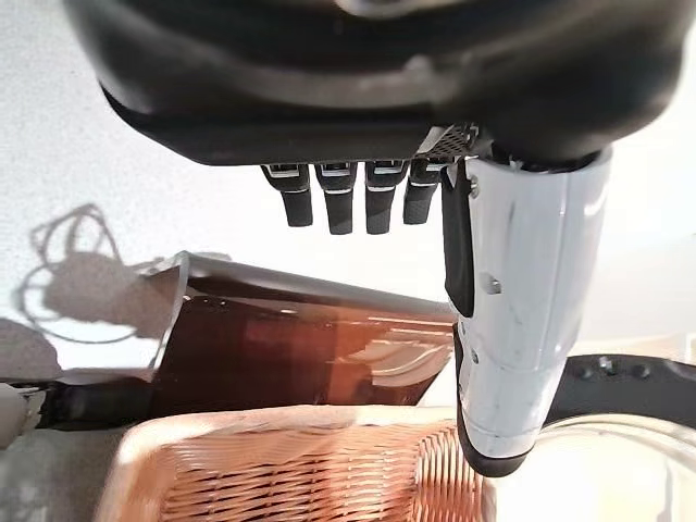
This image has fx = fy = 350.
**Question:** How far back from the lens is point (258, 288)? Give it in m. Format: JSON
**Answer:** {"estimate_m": 0.217}

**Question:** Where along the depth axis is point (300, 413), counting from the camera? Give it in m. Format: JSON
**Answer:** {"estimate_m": 0.185}

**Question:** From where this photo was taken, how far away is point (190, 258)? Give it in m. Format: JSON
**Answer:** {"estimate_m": 0.199}

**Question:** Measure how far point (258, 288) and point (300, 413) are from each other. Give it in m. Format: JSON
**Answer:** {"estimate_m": 0.078}

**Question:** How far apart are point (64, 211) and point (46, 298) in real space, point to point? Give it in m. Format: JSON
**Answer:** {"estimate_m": 0.097}

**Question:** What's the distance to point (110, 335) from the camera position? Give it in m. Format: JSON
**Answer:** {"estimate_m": 0.383}

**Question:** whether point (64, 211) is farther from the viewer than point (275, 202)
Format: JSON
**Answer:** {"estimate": false}

